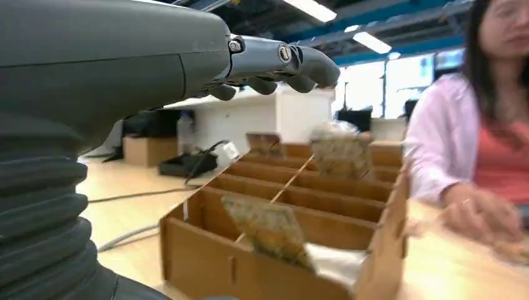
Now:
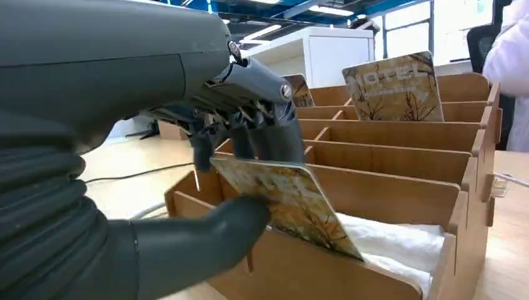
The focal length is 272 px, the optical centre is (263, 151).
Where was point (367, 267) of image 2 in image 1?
[316, 275]
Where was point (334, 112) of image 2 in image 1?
[300, 166]
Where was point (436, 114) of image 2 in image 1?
[370, 175]
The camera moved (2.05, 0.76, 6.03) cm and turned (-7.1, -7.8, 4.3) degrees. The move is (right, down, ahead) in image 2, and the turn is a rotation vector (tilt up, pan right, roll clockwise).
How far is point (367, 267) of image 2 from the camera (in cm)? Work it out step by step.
In image 1: (316, 275)
Lens distortion: small
Corrected for the turn = (316, 275) rotated by (7.1, 7.8, -4.3) degrees = (360, 235)
Shift in y = 235 - 267 = -32 px
Pixels from centre = 235 - 151 = 84 px
Depth = (focal length · move down - pixels from centre · move ahead) / shift = (272 · 0.76 - 84 · 6.03) / (-32) = (206.72 - 506.52) / (-32) = -299.8 / (-32) = 9.4 cm
